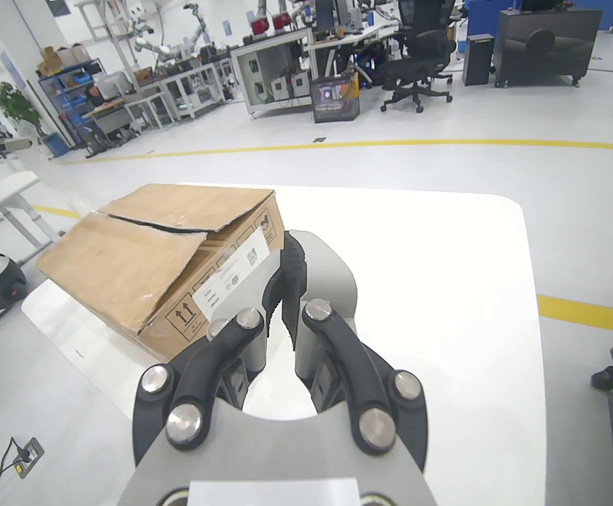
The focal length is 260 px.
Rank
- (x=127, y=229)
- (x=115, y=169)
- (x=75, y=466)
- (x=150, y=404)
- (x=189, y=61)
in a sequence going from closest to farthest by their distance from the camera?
(x=150, y=404) → (x=127, y=229) → (x=75, y=466) → (x=115, y=169) → (x=189, y=61)

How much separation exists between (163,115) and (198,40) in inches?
71.88

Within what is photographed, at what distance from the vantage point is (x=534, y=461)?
22.4cm

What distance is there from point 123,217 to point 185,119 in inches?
199.16

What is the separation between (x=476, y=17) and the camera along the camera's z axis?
9.898 ft

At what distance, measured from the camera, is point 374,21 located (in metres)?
4.635

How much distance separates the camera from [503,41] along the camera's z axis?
2482 mm

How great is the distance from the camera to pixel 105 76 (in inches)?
153.23

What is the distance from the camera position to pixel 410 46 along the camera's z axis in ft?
8.520

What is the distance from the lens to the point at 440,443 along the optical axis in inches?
9.83

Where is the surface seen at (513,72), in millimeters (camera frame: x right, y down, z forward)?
(2128, -1856, 2592)

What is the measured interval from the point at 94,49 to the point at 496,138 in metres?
6.502

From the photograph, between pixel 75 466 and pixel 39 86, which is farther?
pixel 39 86

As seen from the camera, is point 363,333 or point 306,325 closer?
point 306,325

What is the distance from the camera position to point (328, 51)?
9.099ft

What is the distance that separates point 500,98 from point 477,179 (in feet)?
5.237

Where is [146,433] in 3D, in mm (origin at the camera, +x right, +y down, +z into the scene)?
(-39, 44, 56)

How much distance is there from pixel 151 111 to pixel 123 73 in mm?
885

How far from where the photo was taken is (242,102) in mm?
4513

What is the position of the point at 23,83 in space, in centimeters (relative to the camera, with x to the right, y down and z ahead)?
(-459.6, -277.2, 343.9)

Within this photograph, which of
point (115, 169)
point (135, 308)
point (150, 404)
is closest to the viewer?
point (150, 404)

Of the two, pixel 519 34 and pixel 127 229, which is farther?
pixel 519 34

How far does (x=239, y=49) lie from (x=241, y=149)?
1.368 metres
